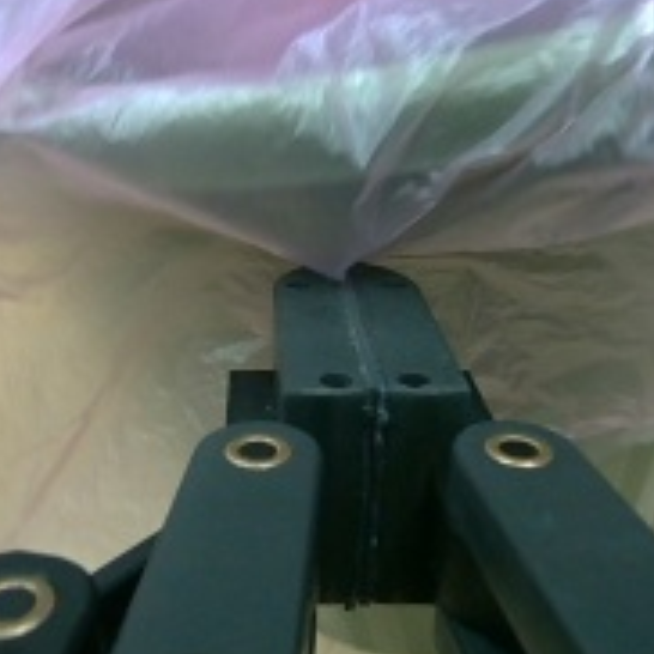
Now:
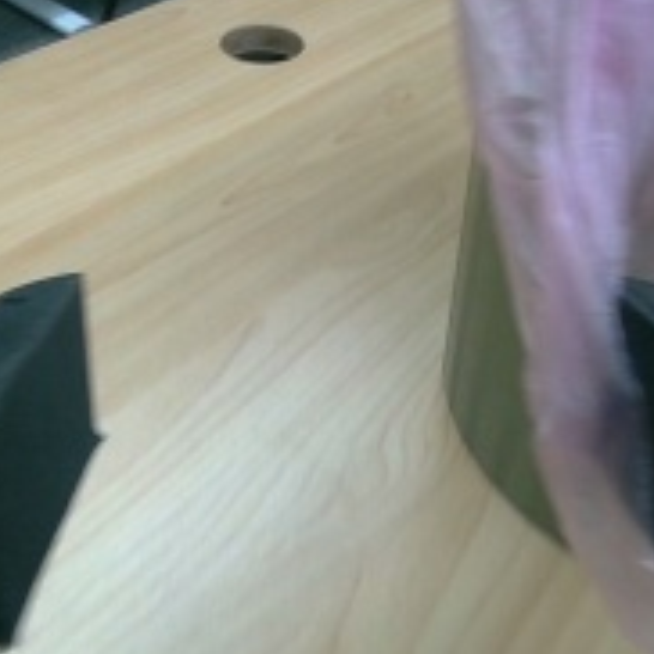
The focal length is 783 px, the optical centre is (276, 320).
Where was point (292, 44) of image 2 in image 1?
hidden
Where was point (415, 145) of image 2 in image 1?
hidden
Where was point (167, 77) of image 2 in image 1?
hidden
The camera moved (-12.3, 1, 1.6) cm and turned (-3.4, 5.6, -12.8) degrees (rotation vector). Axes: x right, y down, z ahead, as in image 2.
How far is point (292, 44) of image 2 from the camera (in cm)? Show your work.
Match in image 1: hidden, so can't triangulate
Depth ≈ 46.6 cm
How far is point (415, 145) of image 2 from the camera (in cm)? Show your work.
Match in image 1: hidden, so can't triangulate
Depth ≈ 39.2 cm
